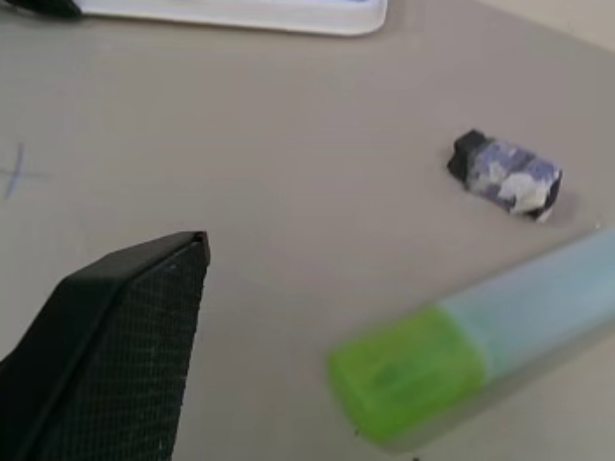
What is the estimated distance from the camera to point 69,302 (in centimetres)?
7.6

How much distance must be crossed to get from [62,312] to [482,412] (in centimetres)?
13.6

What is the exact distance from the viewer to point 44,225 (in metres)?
0.24

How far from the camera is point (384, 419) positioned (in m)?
0.17

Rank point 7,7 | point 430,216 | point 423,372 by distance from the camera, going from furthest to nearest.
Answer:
1. point 7,7
2. point 430,216
3. point 423,372

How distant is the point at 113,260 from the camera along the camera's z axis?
0.09 meters

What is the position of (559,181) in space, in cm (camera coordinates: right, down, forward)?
(8.6, -1.7, 22.6)

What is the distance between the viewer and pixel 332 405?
187mm

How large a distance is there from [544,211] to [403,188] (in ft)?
0.17

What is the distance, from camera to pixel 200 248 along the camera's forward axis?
0.10 m

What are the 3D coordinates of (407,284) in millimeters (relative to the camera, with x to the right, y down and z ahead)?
(32, 17, 215)

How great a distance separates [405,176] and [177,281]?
6.65 inches

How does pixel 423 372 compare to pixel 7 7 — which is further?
pixel 7 7

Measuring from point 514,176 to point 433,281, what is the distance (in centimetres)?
4.6

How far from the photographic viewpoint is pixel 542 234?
8.92 inches

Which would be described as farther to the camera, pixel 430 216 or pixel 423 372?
pixel 430 216

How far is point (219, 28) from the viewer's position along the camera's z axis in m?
0.33

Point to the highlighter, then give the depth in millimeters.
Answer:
(503, 325), 185 millimeters
